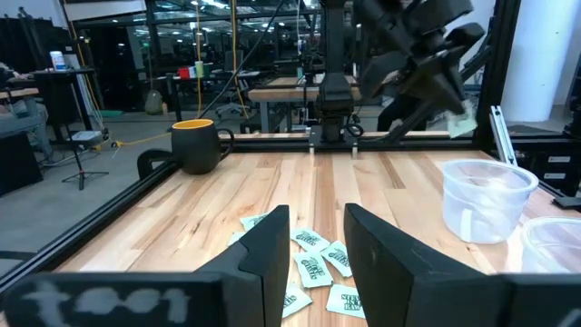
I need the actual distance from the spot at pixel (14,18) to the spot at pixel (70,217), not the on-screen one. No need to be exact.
2.6 m
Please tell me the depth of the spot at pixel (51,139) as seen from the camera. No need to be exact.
3.5 m
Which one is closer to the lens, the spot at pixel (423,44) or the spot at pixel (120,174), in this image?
the spot at pixel (423,44)
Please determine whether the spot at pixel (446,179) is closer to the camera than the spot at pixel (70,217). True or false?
true
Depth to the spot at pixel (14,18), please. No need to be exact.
3.2 m
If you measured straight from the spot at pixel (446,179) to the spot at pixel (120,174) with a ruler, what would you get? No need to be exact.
3.1 m
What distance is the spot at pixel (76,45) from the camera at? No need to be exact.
3.6 m
